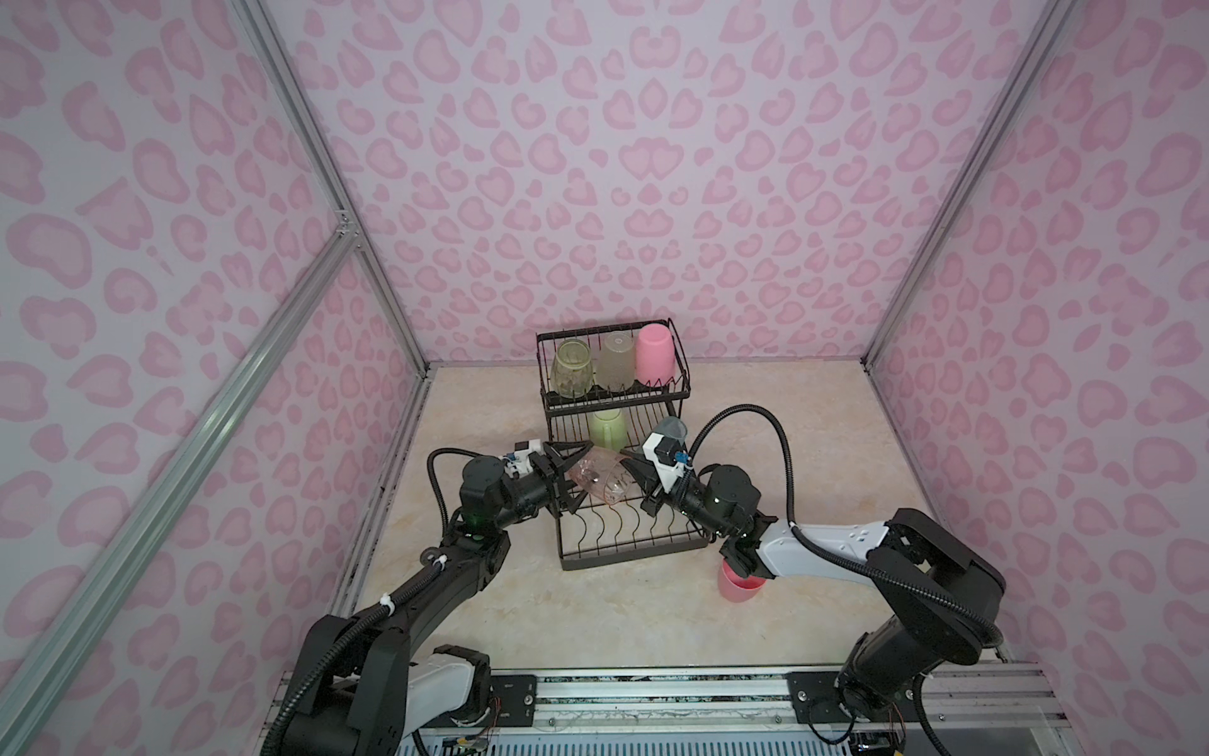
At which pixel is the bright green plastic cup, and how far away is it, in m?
(573, 375), 0.847 m
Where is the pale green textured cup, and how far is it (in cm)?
(614, 361), 87.2 cm
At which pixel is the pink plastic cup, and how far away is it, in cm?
(655, 357), 87.8 cm
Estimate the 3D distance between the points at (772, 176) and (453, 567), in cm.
87.7
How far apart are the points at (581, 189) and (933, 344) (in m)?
0.827
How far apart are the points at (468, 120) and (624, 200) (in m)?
0.314
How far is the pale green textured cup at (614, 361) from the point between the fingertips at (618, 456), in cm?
19.2
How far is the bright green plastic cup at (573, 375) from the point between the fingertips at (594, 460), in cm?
16.1
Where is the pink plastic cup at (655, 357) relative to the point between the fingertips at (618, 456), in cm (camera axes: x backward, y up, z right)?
-10.4, 17.2, 6.8
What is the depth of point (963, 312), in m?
0.950
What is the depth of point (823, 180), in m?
0.914
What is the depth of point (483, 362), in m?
1.262
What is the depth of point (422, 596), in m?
0.510
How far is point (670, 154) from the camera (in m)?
0.882
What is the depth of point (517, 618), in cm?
83.3
